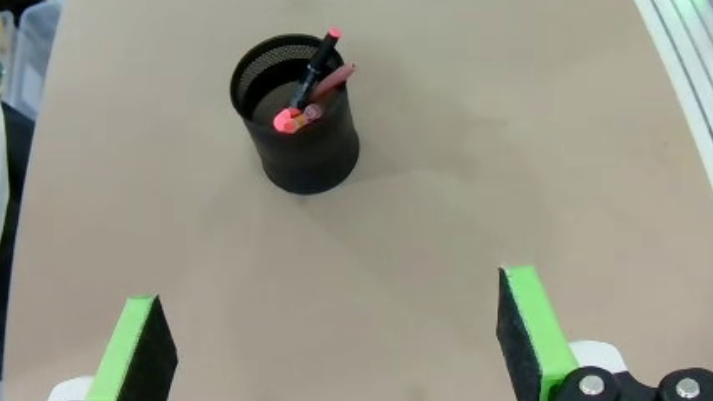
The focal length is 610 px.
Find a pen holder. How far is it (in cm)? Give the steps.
Pixel: (308, 161)
Edge pixels: (263, 42), (332, 187)
Span in pixels = √((332 − 263)² + (187 − 42)²) = 161 px
Actual span ≈ 12.5 cm
Depth = focal length × actual span ÷ span in pixels = 610 × 12.5 ÷ 161 = 47.4 cm
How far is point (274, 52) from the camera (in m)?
0.441
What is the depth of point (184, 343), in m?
0.432
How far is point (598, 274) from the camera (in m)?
0.413
